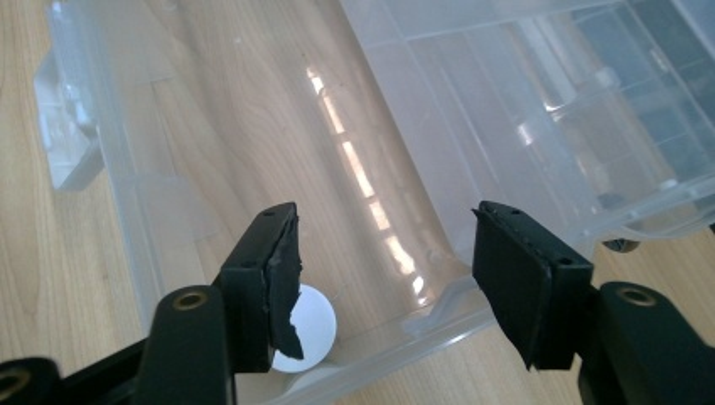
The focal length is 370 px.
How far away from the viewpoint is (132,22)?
0.27 metres

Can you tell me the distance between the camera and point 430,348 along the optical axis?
0.15m

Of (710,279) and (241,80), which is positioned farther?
(710,279)

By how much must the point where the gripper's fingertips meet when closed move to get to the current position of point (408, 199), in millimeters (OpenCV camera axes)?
(29, -11, 153)

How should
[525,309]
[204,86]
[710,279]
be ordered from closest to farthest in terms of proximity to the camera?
[525,309], [204,86], [710,279]

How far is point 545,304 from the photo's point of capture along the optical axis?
2.77 inches

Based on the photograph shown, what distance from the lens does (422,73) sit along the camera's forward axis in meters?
0.30

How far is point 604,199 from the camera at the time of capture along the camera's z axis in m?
0.30

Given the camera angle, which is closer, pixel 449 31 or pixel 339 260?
pixel 339 260

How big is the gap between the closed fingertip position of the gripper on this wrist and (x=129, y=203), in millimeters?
104

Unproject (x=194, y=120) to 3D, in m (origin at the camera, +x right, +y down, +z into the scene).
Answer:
(-0.113, -0.058, 0.255)

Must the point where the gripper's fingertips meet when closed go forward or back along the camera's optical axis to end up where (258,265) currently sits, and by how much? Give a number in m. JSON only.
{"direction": "back", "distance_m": 0.042}

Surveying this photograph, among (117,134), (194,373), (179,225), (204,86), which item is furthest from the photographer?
(204,86)

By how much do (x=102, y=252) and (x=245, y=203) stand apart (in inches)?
3.47

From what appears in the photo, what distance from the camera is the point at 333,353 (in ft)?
0.73

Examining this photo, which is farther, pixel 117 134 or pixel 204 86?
pixel 204 86

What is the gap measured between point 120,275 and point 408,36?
0.920ft

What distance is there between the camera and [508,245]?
0.08 m

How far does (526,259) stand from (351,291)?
17.3 centimetres

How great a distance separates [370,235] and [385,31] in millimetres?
179

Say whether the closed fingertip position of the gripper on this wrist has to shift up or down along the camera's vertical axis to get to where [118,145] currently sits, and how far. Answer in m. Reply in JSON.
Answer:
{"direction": "up", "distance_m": 0.032}

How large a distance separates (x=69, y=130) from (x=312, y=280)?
14.8 centimetres

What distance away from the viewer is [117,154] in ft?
0.48

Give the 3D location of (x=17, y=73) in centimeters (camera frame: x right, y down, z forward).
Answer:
(-22.6, -8.7, 24.3)

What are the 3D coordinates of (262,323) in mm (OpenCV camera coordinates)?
(-18, 23, 71)

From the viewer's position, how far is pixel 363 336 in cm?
23.0

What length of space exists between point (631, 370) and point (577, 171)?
291 mm
